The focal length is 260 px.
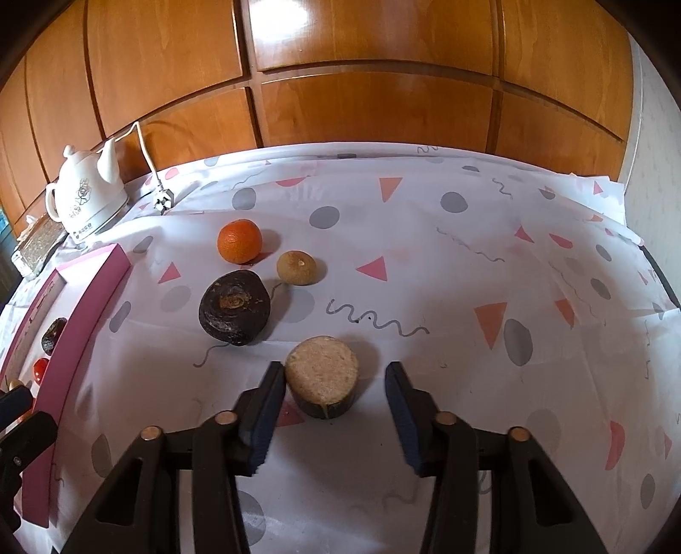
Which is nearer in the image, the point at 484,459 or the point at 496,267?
the point at 484,459

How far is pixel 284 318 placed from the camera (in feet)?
0.568

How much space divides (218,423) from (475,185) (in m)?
0.312

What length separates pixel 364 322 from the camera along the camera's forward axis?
167 mm

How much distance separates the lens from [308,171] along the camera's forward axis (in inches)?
12.97

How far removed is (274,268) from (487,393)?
17.8 centimetres

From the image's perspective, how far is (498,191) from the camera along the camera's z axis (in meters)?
0.235

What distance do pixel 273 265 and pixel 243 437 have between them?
16.0 cm

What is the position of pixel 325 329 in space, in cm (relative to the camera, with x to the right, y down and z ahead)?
(-0.5, 2.1, 16.6)

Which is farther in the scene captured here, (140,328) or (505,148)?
(505,148)

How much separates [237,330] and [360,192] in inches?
7.63

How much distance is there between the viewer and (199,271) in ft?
0.692

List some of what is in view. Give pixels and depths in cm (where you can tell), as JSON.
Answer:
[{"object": "dark round water chestnut", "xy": [234, 313]}, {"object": "bright orange tangerine", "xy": [239, 241], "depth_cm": 19.8}, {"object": "small tan round fruit", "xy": [297, 267], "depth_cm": 18.4}]

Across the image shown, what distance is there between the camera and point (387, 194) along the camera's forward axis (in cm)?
26.0

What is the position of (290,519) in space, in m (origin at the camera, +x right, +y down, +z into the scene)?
(-0.020, 0.102, 0.087)

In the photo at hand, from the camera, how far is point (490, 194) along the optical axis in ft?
0.784

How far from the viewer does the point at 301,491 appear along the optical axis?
3.83 inches
